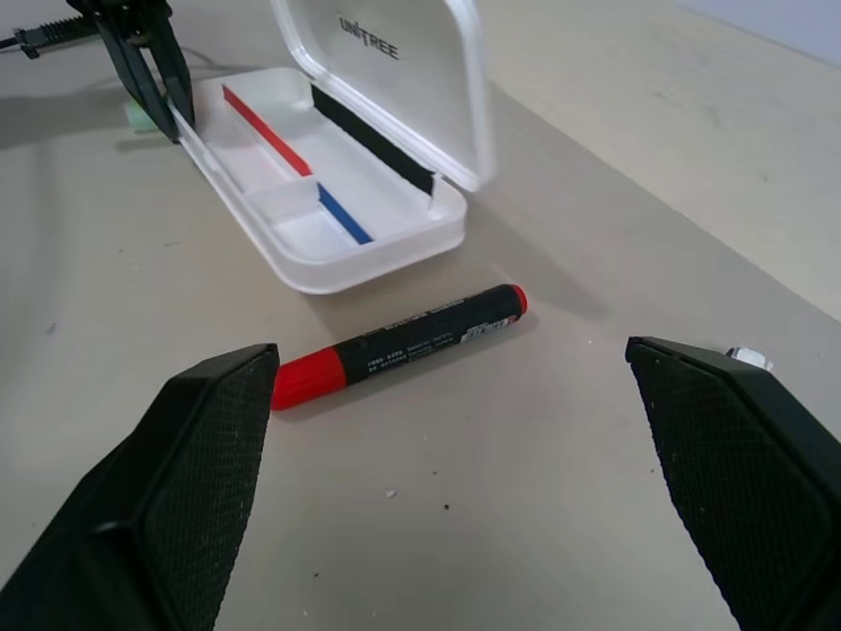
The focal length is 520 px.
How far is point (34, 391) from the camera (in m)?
0.208
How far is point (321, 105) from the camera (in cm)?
33.8
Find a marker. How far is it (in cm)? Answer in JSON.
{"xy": [401, 346], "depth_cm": 21.3}
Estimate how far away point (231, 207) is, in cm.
26.2
